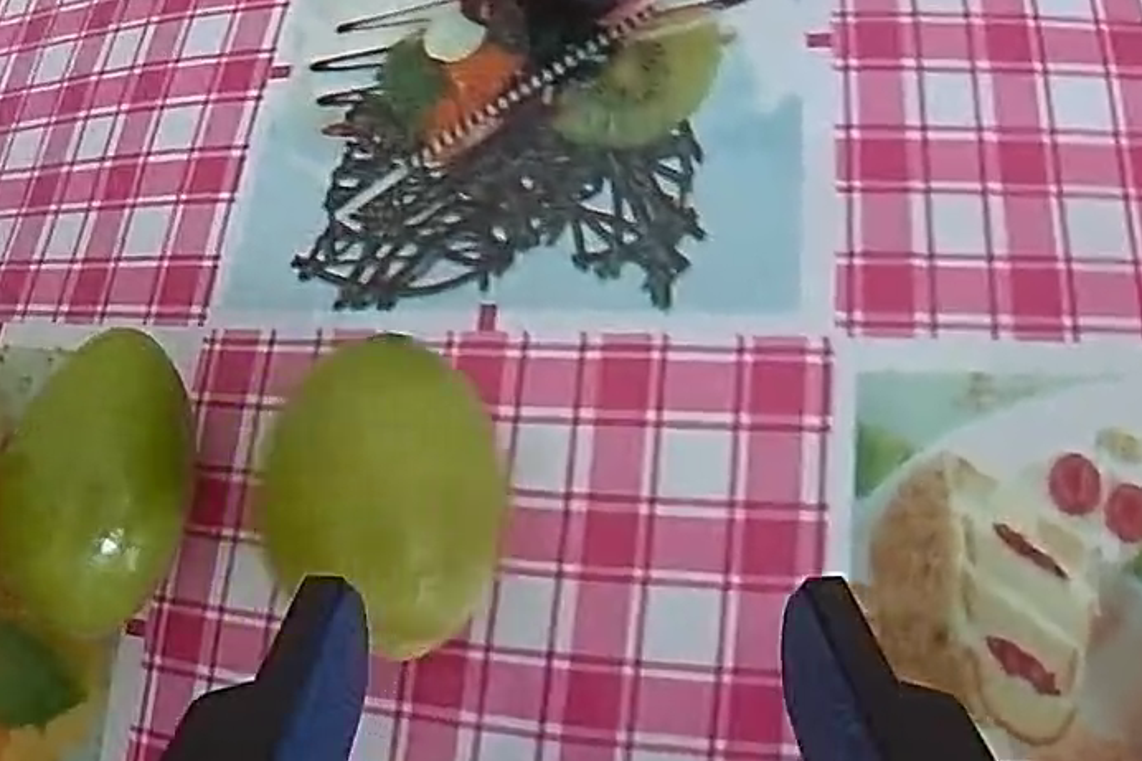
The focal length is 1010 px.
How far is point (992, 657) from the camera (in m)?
0.144
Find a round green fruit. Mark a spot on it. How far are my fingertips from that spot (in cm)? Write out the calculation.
Where the fingertips would meet: pixel (574, 620), depth ≈ 12.9 cm
Round green fruit: pixel (383, 477), depth ≈ 14.8 cm
Forward = object depth − fingertip depth = 14.8 − 12.9 = 1.9 cm
Right of the fingertips ≈ -2.8 cm
Down from the fingertips ≈ -1.6 cm
Straight-line distance = √(forward² + right² + down²) = √(1.9² + (-2.8)² + (-1.6)²) = 3.7 cm
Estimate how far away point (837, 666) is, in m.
0.092
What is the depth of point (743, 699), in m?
0.151
